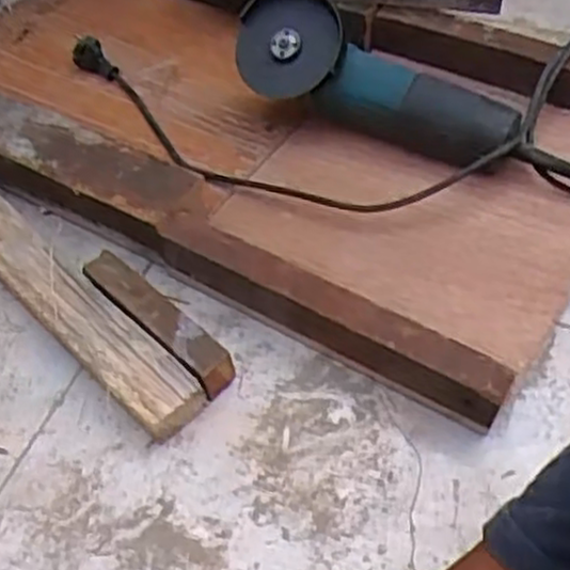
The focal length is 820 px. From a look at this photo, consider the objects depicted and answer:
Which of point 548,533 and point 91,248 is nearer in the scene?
point 548,533

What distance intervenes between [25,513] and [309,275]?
28.6cm

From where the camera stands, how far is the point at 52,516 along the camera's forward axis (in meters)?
0.591

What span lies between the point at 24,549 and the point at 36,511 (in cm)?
3.0

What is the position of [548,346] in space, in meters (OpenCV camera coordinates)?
(0.210, 0.050, 0.670)

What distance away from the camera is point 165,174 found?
736 mm

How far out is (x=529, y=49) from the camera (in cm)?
84.5

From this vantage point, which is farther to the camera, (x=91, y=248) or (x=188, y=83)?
(x=188, y=83)

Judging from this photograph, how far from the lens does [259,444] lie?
2.049 ft

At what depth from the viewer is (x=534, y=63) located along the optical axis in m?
0.847

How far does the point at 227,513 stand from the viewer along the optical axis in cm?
58.8

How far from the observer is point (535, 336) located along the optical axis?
676mm

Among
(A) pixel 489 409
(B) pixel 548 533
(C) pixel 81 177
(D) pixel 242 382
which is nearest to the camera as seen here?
(B) pixel 548 533

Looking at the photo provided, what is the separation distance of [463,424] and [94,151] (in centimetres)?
40.8

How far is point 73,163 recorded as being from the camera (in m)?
0.740

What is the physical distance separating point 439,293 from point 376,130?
0.186 metres

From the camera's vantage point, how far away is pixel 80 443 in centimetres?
63.0

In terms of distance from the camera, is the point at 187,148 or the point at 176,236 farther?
the point at 187,148

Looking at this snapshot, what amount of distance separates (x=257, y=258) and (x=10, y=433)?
24.4 centimetres

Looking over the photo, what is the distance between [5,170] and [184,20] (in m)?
0.348

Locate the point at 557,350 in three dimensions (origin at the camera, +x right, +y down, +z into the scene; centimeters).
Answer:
(21.8, 5.3, 66.9)

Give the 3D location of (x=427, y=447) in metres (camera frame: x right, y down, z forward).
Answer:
(0.107, 0.122, 0.618)

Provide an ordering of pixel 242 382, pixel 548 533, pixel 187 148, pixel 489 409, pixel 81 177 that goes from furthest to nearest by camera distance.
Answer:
pixel 187 148 → pixel 81 177 → pixel 242 382 → pixel 489 409 → pixel 548 533
